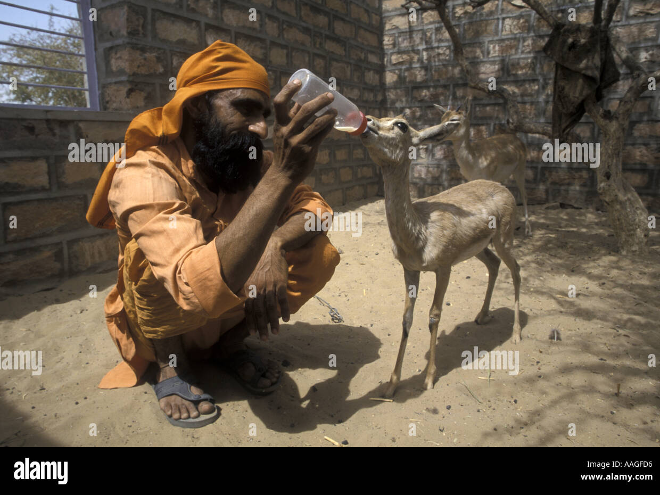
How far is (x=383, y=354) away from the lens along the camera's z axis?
321 cm

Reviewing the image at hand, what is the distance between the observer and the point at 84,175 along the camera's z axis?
405 centimetres

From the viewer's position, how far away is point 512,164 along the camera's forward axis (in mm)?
6776

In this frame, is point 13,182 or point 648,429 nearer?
point 648,429

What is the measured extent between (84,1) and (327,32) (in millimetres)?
3837

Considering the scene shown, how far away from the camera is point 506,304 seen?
4016 mm

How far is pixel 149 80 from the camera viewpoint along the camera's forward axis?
447cm

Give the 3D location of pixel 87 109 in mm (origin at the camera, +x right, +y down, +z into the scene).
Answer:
(-2421, -1379, 4428)

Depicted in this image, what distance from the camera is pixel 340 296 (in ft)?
13.6

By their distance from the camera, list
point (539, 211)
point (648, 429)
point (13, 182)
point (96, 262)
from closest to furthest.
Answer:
point (648, 429) < point (13, 182) < point (96, 262) < point (539, 211)

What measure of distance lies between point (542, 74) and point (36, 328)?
7.96 m

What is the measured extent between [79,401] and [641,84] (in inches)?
238

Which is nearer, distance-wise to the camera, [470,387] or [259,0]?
[470,387]

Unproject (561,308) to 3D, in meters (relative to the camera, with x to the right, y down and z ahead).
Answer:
(2.02, 0.53, 3.83)

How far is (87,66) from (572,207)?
24.1 feet

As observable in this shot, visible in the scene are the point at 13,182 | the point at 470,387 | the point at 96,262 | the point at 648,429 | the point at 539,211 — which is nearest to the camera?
the point at 648,429

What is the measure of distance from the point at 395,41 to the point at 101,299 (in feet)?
24.7

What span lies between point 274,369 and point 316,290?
0.59 m

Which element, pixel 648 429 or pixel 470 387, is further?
pixel 470 387

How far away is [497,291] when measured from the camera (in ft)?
13.9

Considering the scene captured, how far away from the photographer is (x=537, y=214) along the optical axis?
7.26 meters

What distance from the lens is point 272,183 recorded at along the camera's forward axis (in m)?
1.70

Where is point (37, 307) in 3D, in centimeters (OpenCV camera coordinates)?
(-233, 48, 353)
